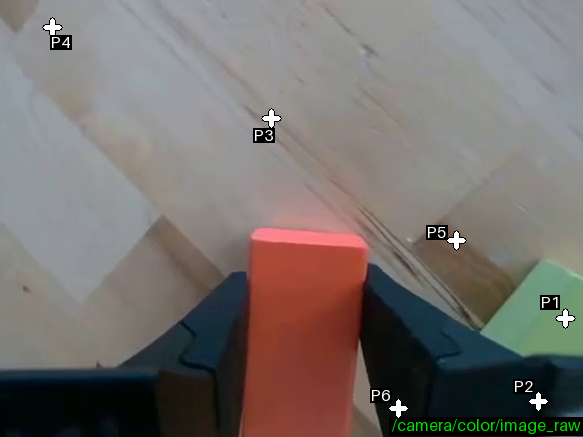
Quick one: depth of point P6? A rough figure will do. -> Point P6 appears at a camera distance of 7 cm.
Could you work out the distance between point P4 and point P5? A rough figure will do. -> The 3D distance between point P4 and point P5 comes to 11 cm.
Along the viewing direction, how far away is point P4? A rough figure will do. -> Point P4 has a depth from the camera of 9 cm.
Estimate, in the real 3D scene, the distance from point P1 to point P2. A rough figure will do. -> The vector from point P1 to point P2 has a length of 6 cm.
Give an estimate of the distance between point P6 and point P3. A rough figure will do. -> In the real scene, point P6 and point P3 are separated by 6 cm, point to point.
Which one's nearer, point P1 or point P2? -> In this photo, of point P1 and point P2, the one closer to the camera is point P2.
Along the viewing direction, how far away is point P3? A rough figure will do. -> Along the camera's viewing axis, point P3 is 9 cm out.
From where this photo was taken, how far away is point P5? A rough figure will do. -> In camera coordinates, point P5 has a depth of 9 cm.
